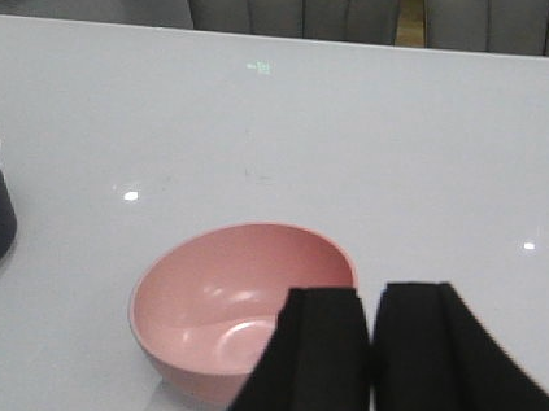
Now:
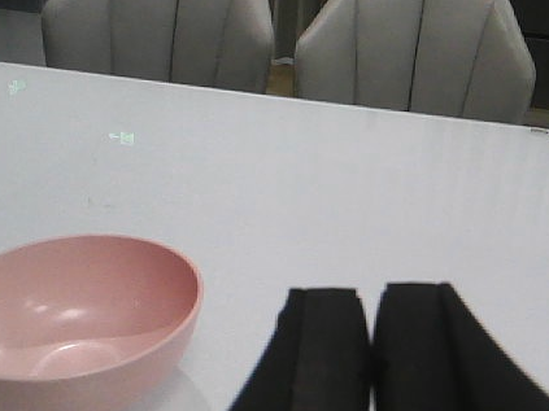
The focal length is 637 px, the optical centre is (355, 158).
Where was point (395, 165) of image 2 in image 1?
[534, 122]
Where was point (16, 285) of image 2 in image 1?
[195, 272]
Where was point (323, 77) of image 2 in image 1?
[455, 15]
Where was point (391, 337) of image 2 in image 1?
on the gripper
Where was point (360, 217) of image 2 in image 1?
[499, 185]
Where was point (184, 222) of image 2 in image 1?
[330, 194]
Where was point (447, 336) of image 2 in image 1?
on the gripper
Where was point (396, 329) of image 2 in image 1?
on the gripper
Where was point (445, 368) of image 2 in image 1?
on the gripper
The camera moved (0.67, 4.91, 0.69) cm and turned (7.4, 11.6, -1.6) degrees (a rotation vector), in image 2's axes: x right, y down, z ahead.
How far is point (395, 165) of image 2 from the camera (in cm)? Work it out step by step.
Same point in image 1: (534, 122)
Lens distortion: small
Without the rotation = (534, 122) rotated by (-7.4, -11.6, 1.6) degrees = (400, 208)
Disparity in y = 208 - 165 = 43 px
Pixels from centre = 208 - 158 = 50 px
Depth = (focal length * move down - pixels from centre * move ahead) / disparity = (637 * 4.91 - 50 * 0.69) / 43 = (3127.67 - 34.5) / 43 = 3093.17 / 43 = 71.9 cm
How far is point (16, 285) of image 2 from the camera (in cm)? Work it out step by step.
Same point in image 1: (195, 272)
Lens distortion: small
Without the rotation = (195, 272) rotated by (-7.4, -11.6, 1.6) degrees = (35, 365)
Disparity in y = 365 - 285 = 80 px
Pixels from centre = 365 - 158 = 207 px
Depth = (focal length * move down - pixels from centre * move ahead) / disparity = (637 * 4.91 - 207 * 0.69) / 80 = (3127.67 - 142.83) / 80 = 2984.84 / 80 = 37.3 cm
